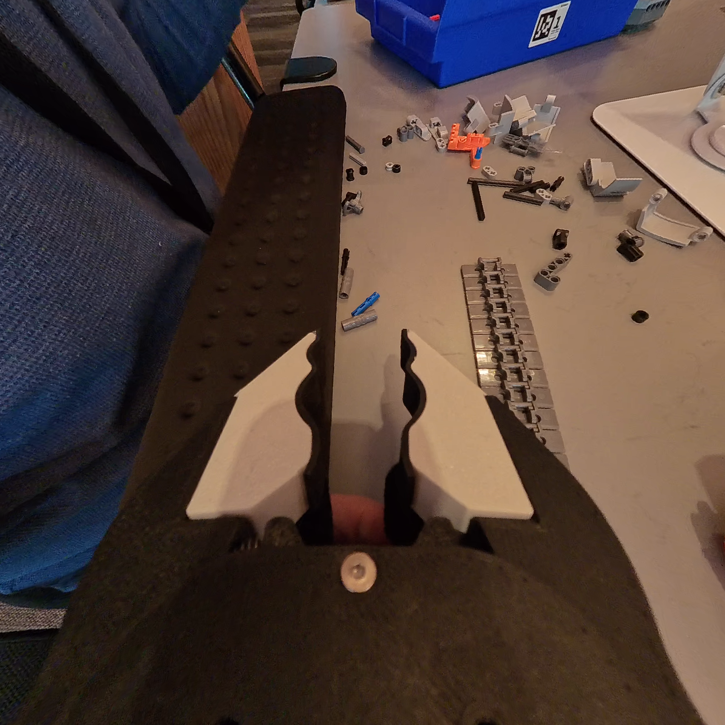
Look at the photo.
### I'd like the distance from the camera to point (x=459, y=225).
Roughly 24.5 centimeters from the viewpoint.

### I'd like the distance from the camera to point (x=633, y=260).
Roughly 21.5 centimeters from the viewpoint.

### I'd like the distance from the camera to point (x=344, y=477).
Roughly 16.1 centimeters from the viewpoint.

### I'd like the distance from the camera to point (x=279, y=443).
Roughly 7.7 centimeters from the viewpoint.

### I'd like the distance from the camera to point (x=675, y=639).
Roughly 12.3 centimeters from the viewpoint.

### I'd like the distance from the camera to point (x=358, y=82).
Roughly 37.5 centimeters from the viewpoint.

